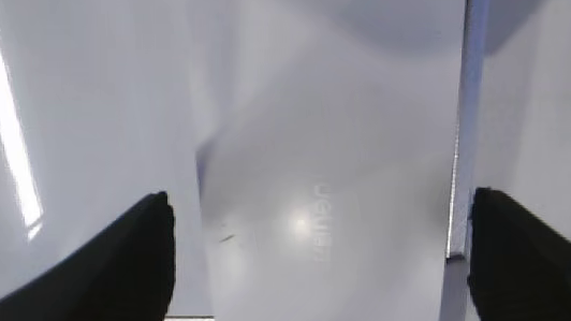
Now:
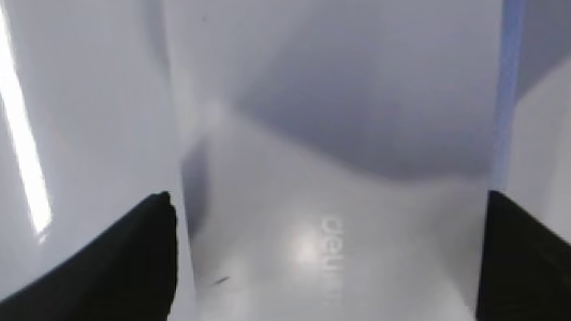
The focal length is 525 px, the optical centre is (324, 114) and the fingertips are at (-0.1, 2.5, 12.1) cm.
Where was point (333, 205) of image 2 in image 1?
[322, 176]
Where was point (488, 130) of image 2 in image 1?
[452, 119]
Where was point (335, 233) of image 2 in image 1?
[325, 197]
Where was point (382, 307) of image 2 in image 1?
[364, 267]
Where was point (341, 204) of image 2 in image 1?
[329, 175]
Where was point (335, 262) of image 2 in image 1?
[325, 222]
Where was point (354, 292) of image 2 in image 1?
[341, 252]
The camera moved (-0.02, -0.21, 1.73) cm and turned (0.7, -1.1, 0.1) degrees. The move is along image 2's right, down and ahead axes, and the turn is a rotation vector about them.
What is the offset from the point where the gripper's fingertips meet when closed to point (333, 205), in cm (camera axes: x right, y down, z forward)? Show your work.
Same point in image 1: (322, 176)
Lens distortion: small
Corrected for the turn = (322, 176) rotated by (-0.7, 1.1, -0.1) degrees = (332, 183)
Disparity in y = 183 − 205 = -22 px
Pixels from centre = 183 − 114 = 69 px
Depth = (focal length × move down − pixels from centre × move ahead) / disparity = (525 × (-0.21) − 69 × 1.73) / (-22) = (-110.25 − 119.37) / (-22) = -229.62 / (-22) = 10.4 cm
Right of the camera = (x − centre x) × depth / focal length = (333 − 324) × 10.4 / 525 = 0.2 cm
Down from the camera = (y − centre y) × depth / focal length = (205 − 114) × 10.4 / 525 = 1.8 cm
Offset = (right, down, depth) − fingertips = (0.2, 1.8, 10.4) − (-0.1, 2.5, 12.1) = (0.3, -0.7, -1.7) cm
Between the fingers? maybe
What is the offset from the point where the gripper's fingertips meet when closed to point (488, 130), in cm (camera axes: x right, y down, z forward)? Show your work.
Same point in image 1: (452, 119)
Lens distortion: small
Corrected for the turn = (452, 119) rotated by (-0.7, 1.1, -0.1) degrees = (463, 125)
Disparity in x = 463 − 488 = -25 px
Pixels from centre = 463 − 324 = 139 px
Depth = (focal length × move right − pixels from centre × move ahead) / disparity = (525 × (-0.02) − 139 × 1.73) / (-25) = (-10.5 − 240.47) / (-25) = -250.97 / (-25) = 10.0 cm
Right of the camera = (x − centre x) × depth / focal length = (488 − 324) × 10.0 / 525 = 3.1 cm
Down from the camera = (y − centre y) × depth / focal length = (130 − 114) × 10.0 / 525 = 0.3 cm
Offset = (right, down, depth) − fingertips = (3.1, 0.3, 10.0) − (-0.1, 2.5, 12.1) = (3.2, -2.2, -2.1) cm
Between the fingers? no
